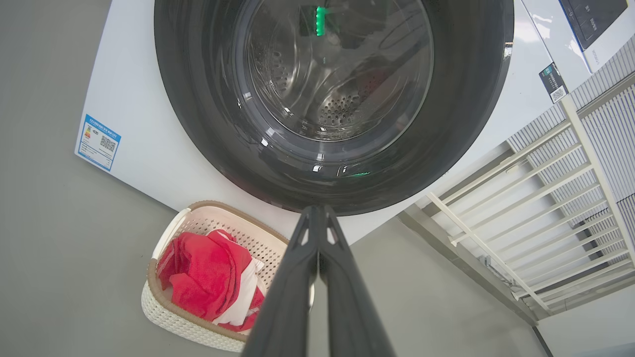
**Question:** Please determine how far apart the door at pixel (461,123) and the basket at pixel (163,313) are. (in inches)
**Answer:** 20

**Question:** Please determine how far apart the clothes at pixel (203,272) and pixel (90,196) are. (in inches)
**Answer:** 12

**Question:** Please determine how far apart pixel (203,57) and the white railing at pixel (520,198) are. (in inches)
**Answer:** 67

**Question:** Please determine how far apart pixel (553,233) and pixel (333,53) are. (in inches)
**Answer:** 74

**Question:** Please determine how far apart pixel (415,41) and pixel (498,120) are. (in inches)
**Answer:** 8

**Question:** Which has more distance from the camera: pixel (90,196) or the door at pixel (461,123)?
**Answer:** pixel (90,196)

